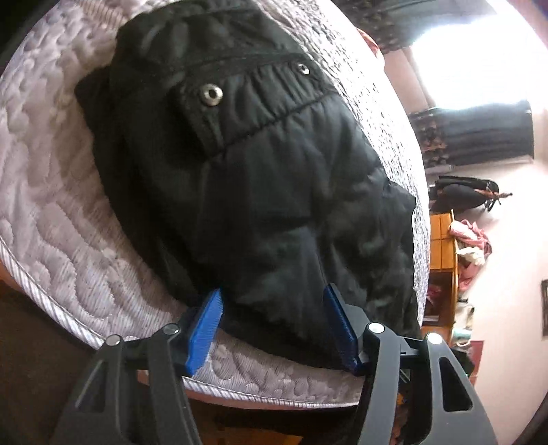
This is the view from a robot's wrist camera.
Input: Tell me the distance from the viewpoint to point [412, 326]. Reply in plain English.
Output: Point [412, 326] appears at a camera distance of 13 inches.
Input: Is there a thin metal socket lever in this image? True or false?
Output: false
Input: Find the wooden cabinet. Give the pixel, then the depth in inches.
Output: [442, 253], 66 inches
